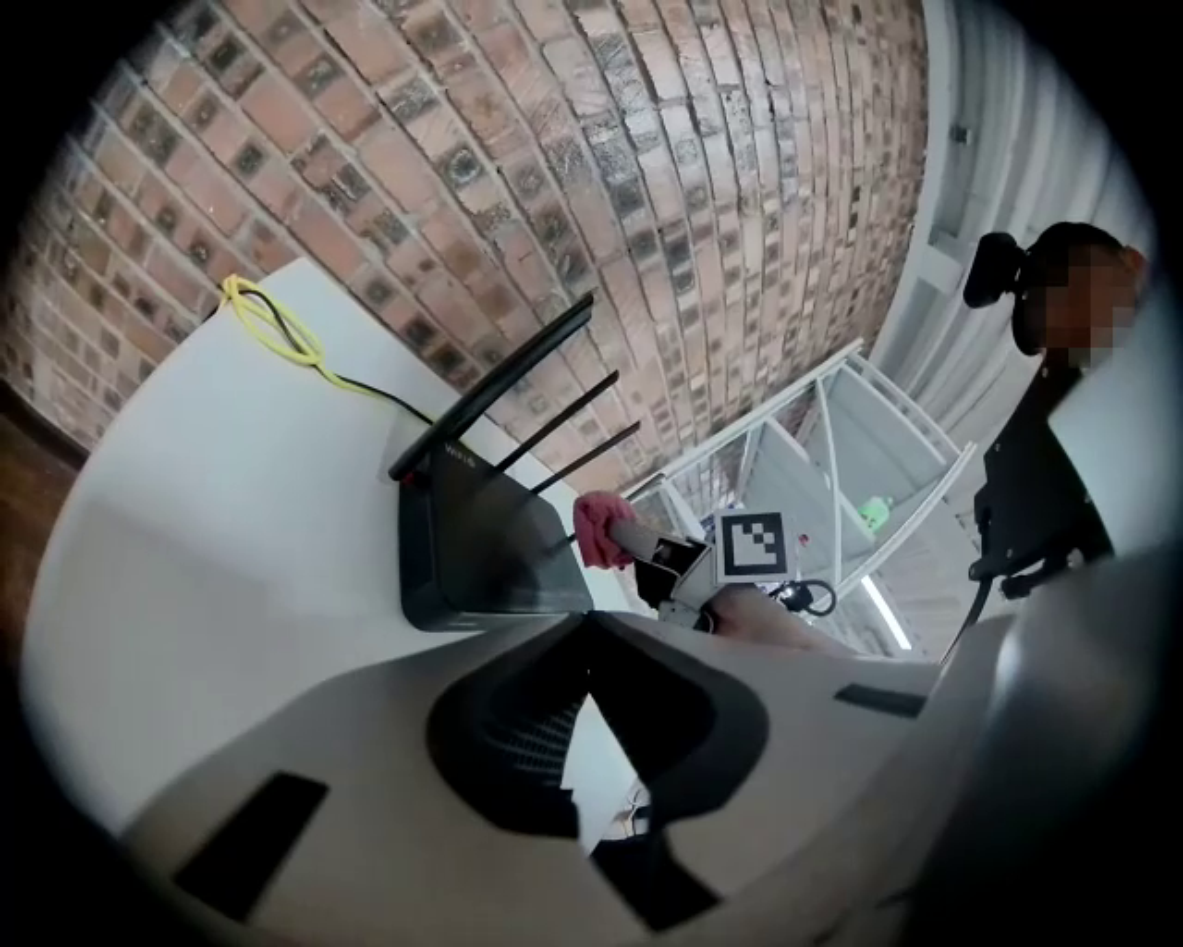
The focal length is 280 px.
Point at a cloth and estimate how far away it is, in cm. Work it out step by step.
Position in the image: (594, 526)
Endpoints: (604, 491), (604, 568)
Span in pixels = 568 − 491 = 77 px
Physical span ≈ 9.0 cm
Depth = focal length × physical span / span in pixels = 280 × 9.0 / 77 = 32.7 cm
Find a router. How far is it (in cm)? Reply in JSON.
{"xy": [474, 550], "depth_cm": 20.9}
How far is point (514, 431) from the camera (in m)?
0.592
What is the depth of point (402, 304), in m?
0.318
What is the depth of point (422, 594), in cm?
16.1
